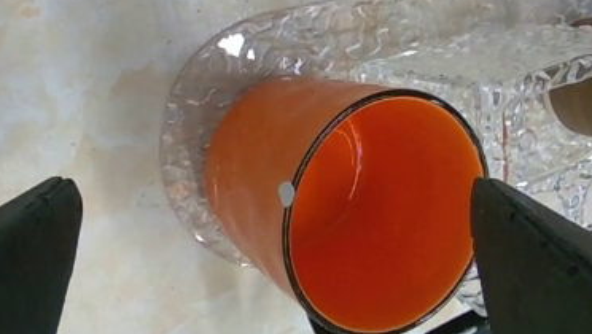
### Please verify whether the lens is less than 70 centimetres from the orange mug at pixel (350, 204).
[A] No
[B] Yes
B

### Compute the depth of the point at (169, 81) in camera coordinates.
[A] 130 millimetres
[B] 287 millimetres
B

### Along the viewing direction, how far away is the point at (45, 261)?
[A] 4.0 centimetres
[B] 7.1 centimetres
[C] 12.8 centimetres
C

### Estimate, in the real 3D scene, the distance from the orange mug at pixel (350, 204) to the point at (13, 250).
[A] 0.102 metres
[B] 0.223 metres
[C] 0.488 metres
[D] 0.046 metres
B

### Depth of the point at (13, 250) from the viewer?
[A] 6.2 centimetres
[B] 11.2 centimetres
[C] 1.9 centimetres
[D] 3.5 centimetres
B

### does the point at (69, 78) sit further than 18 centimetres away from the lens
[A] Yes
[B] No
A

